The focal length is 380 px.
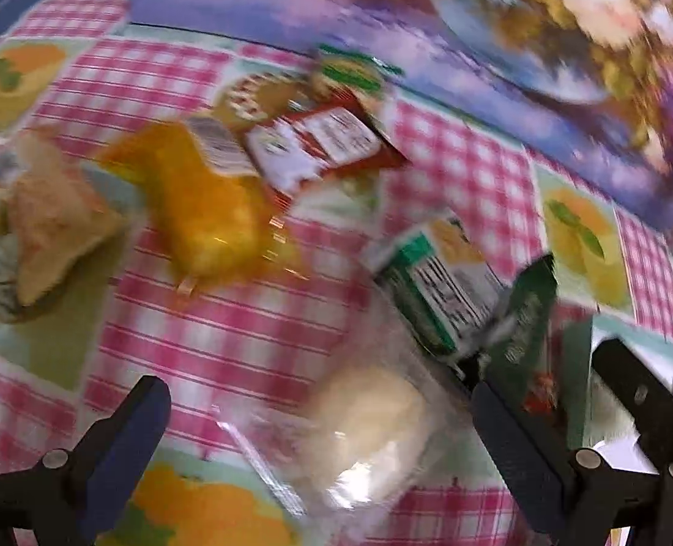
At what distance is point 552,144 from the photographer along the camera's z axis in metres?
0.278

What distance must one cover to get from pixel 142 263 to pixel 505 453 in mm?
171

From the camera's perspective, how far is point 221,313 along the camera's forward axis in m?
0.169

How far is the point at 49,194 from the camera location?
0.416ft

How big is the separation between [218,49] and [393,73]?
132mm

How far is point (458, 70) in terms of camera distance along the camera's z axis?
0.247 m

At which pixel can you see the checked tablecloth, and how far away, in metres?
(229, 338), 0.166 metres

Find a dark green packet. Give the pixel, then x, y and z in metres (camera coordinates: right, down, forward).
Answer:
(526, 338), at (0.090, 0.031, 0.159)

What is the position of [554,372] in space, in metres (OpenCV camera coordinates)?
(0.141, 0.063, 0.207)

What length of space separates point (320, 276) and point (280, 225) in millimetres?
35

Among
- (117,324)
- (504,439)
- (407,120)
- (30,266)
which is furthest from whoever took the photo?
(407,120)

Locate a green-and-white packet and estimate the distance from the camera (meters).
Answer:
[434,283], 0.172 meters

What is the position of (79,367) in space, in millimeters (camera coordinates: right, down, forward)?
(-118, 44, 140)

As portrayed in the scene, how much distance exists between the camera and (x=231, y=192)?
0.150 meters

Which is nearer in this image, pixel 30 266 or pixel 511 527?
pixel 30 266

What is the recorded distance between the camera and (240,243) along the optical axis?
152 mm

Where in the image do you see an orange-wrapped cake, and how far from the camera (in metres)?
(205, 203), 0.144 metres

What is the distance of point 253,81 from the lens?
230mm

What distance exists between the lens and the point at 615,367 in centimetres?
12.1

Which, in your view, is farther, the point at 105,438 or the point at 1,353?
the point at 1,353

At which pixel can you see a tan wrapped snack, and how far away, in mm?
[55,216], 128 mm

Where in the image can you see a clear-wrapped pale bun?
(370, 436)

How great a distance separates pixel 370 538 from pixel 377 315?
0.112 metres
